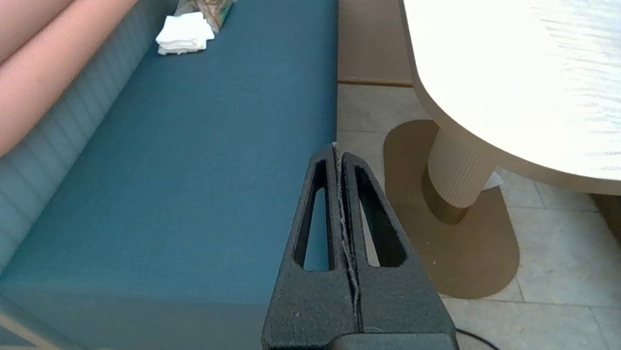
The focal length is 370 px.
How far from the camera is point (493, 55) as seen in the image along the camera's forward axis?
46.2 cm

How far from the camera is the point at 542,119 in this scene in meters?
0.387

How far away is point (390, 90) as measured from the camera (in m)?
1.646

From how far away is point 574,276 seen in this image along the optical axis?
3.529 ft

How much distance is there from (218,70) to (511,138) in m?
0.750

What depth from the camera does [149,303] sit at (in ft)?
1.903

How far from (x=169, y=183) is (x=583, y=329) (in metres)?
1.096

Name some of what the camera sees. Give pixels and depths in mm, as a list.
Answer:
- blue bench seat (193, 163): 724 mm

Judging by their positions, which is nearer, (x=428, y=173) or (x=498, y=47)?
(x=498, y=47)

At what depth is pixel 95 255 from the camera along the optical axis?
0.597 metres

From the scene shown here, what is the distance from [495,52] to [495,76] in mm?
54

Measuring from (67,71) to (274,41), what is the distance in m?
0.543

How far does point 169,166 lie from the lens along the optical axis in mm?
719

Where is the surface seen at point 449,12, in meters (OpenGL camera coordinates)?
(0.200, 0.234, -0.533)

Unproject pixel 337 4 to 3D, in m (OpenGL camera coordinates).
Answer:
(0.089, 0.570, -1.236)

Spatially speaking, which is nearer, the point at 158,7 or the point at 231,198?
the point at 231,198

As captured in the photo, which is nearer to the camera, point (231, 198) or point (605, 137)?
point (605, 137)

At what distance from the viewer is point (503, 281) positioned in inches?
40.84
